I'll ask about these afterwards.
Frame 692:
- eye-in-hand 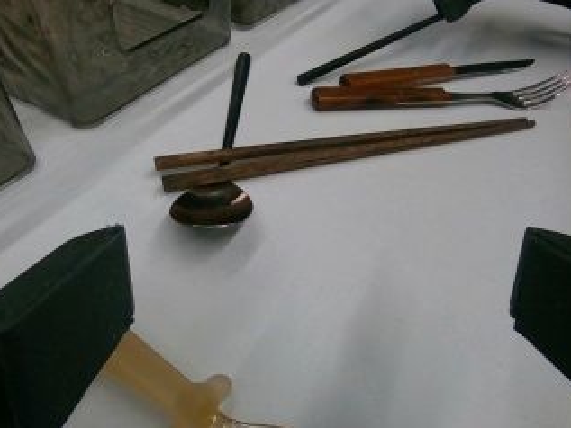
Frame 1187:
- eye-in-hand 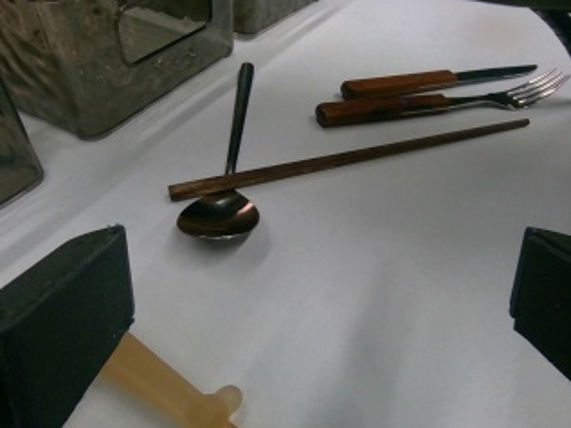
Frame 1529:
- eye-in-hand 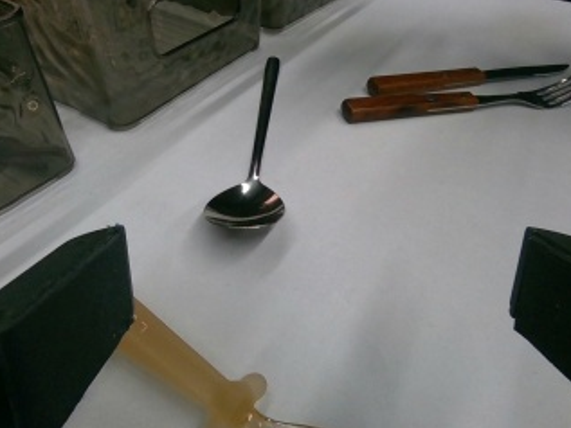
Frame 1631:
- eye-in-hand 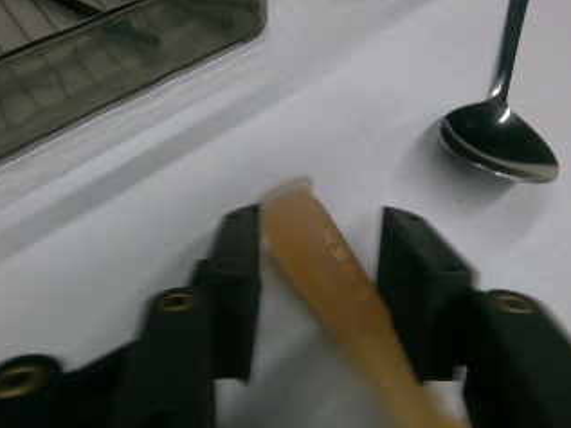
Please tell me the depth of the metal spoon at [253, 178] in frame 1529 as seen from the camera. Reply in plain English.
0.206 m, roughly.
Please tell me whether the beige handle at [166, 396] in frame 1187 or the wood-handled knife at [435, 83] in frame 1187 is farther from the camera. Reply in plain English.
The wood-handled knife lies farther out.
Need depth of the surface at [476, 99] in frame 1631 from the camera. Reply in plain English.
Estimated at 0.144 m.
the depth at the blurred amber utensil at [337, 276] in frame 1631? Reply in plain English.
Maybe 0.090 m.
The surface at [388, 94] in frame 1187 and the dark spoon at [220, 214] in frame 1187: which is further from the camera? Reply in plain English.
The surface at [388, 94] in frame 1187 is farther.
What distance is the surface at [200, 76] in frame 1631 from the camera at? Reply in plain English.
I'd say 0.144 m.
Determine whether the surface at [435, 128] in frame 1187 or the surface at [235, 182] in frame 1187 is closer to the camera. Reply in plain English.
The surface at [235, 182] in frame 1187 is nearer.
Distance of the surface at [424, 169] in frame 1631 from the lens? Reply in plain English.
Maybe 0.129 m.
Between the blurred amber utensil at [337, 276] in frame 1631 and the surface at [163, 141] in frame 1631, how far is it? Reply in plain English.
roughly 0.077 m
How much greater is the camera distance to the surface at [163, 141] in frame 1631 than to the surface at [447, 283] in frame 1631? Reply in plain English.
Around 0.062 m deeper.
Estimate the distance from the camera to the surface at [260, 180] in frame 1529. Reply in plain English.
I'd estimate 0.207 m.
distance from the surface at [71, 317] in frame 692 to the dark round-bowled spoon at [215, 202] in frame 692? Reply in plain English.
Looks like 0.113 m.
